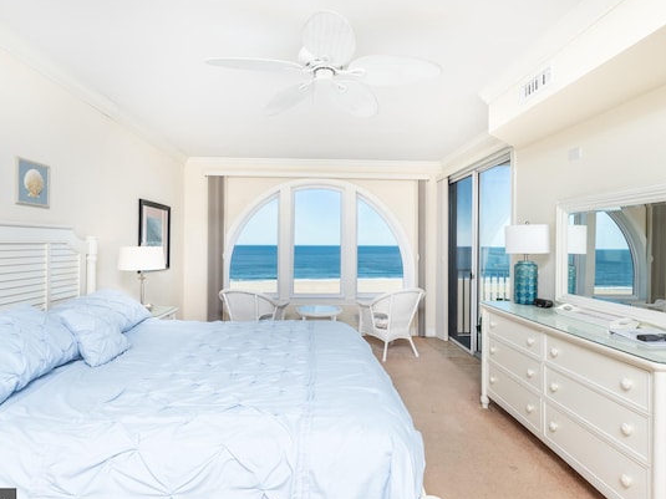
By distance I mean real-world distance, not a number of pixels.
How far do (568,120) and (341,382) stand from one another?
7.72 feet

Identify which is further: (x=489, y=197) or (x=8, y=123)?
(x=489, y=197)

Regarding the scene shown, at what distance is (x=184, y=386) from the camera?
151 cm

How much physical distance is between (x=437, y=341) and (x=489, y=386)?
6.59 feet

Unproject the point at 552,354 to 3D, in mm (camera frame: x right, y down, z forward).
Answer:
(1312, 627, 2099)

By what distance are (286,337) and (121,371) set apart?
0.97m

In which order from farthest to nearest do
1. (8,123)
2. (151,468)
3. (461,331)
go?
(461,331) → (8,123) → (151,468)

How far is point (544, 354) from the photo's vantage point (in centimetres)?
216

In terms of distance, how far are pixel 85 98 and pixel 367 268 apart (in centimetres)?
438

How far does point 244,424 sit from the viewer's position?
1.20 metres

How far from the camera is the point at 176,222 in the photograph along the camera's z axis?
14.7ft

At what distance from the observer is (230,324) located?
2.70 metres

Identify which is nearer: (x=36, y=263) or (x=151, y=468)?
(x=151, y=468)

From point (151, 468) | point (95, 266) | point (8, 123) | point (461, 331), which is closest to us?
point (151, 468)

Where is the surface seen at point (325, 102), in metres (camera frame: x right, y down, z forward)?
(-0.07, -1.25, 2.97)

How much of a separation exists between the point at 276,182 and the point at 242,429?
13.3 feet

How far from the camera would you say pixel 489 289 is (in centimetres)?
405

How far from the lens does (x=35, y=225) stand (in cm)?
217

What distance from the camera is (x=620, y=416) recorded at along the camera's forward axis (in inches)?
64.1

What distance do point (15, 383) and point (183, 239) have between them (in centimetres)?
354

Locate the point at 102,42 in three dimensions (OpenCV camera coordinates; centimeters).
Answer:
(-140, -125, 209)

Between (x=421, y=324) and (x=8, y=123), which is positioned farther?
(x=421, y=324)

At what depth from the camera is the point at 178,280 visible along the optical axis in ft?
15.1
